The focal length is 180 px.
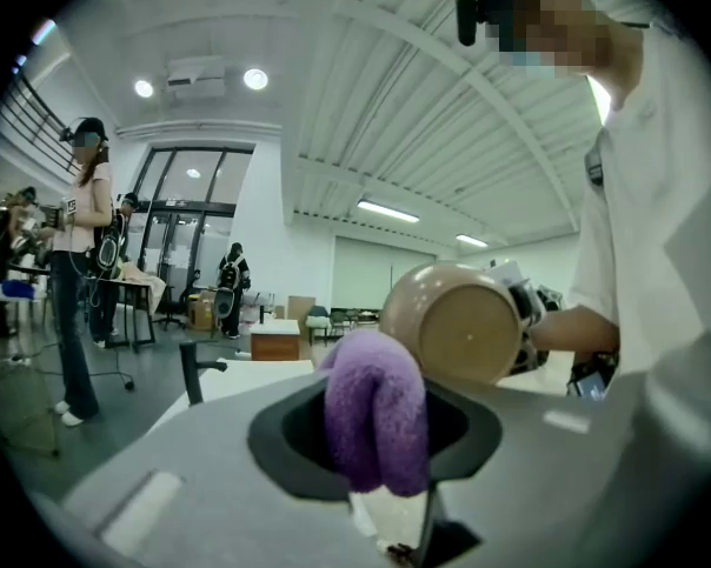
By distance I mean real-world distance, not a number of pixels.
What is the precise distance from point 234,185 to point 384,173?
3688 mm

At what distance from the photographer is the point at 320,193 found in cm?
312.7

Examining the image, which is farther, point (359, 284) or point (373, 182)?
point (359, 284)

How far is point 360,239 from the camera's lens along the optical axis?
15.430 feet

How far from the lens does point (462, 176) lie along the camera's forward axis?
2.210 metres

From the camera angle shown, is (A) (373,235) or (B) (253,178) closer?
(B) (253,178)

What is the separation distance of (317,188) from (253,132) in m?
2.850

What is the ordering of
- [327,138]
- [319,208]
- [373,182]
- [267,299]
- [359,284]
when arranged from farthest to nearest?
[359,284], [319,208], [267,299], [373,182], [327,138]

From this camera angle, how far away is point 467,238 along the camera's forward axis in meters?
3.744

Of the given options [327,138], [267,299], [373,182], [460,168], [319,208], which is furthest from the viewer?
[319,208]

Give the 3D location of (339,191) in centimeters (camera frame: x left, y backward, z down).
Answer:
(30.7, -303.0, -170.9)

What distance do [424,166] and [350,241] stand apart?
279.9cm

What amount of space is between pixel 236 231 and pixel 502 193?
535.9cm

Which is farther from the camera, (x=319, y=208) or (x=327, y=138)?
(x=319, y=208)

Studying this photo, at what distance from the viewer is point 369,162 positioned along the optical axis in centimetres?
223.9

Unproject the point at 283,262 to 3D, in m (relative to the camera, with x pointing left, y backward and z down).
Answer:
(1.655, -3.904, -0.479)

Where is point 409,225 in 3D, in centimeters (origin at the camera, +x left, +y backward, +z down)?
(-140.1, -439.9, -155.5)

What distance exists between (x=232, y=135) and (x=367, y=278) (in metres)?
5.278

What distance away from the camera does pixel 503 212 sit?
2911 millimetres

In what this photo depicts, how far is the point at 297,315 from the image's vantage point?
13.087 ft

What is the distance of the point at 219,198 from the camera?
11.389 feet

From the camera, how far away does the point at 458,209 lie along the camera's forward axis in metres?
3.242

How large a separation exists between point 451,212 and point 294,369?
3.885m
